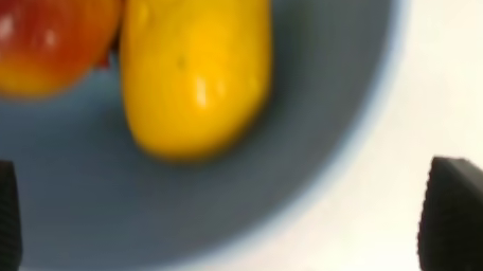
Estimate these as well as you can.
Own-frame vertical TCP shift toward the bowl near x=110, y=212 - down
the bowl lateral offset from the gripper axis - 33 millimeters left
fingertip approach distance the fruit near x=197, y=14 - 107 millimeters
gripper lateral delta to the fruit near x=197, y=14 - 3 millimeters left
